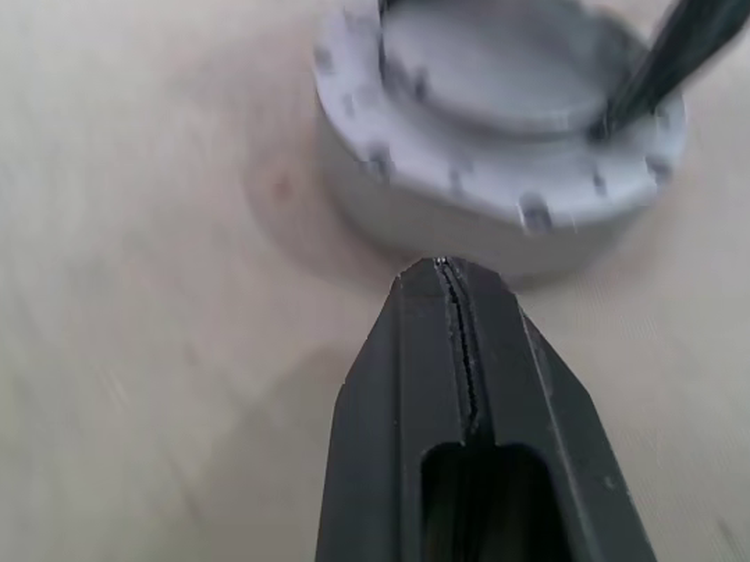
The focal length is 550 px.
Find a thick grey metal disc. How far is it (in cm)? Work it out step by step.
Location: (518, 61)
Opposite edges: (383, 26), (617, 84)
Size in pixels = sqrt((617 - 383)**2 + (84 - 26)**2) = 241 px
Physical size ~ 6.3 cm
Distance = focal length * physical size / size in pixels = 550 * 6.3 / 241 = 14.4 cm
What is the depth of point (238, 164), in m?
0.164
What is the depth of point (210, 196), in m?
0.156
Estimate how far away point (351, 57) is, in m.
0.147
